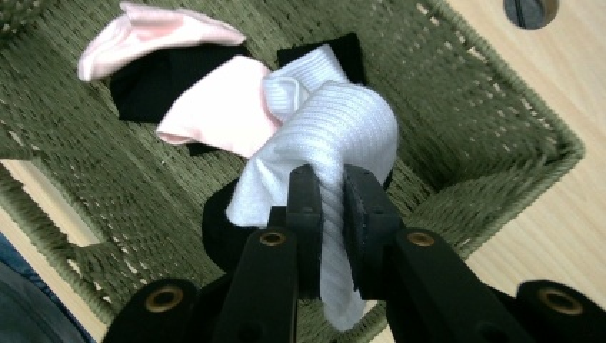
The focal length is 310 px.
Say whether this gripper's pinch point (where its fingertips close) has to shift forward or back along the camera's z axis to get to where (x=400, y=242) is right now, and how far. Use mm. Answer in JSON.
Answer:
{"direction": "back", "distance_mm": 41}

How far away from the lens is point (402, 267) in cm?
6.7

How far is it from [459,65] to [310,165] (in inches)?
5.34

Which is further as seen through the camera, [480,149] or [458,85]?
[480,149]

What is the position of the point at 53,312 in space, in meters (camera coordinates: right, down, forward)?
(-0.251, 0.142, 0.311)

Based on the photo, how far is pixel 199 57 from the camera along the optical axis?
0.267m

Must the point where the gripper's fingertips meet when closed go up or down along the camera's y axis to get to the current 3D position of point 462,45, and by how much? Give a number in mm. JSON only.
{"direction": "up", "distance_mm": 78}

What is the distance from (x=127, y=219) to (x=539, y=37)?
0.401 metres

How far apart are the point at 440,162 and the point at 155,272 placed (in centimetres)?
25.5

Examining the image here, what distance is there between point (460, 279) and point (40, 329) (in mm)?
400

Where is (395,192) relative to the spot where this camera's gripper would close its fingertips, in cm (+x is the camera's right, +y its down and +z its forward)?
(7.5, 1.2, 16.8)

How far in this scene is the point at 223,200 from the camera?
0.280m

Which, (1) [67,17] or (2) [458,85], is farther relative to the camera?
(1) [67,17]

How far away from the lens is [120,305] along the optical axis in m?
0.184

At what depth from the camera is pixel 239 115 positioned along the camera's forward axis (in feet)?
0.833

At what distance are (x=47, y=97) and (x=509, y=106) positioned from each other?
38.2 centimetres

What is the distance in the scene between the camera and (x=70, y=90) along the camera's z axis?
0.961ft

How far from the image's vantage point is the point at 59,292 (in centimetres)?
29.7

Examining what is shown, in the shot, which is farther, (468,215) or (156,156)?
(156,156)

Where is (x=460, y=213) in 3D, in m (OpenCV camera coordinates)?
(0.104, 0.028, 0.203)

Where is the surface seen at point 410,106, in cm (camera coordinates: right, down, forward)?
(9.8, -5.9, 28.1)

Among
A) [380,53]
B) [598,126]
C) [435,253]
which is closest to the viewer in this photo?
[435,253]

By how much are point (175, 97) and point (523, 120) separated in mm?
256

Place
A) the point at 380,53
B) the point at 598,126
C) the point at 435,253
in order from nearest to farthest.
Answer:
1. the point at 435,253
2. the point at 380,53
3. the point at 598,126

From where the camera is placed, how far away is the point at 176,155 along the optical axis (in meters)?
0.288

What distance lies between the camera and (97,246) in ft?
0.673

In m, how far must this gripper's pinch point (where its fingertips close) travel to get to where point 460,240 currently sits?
0.107
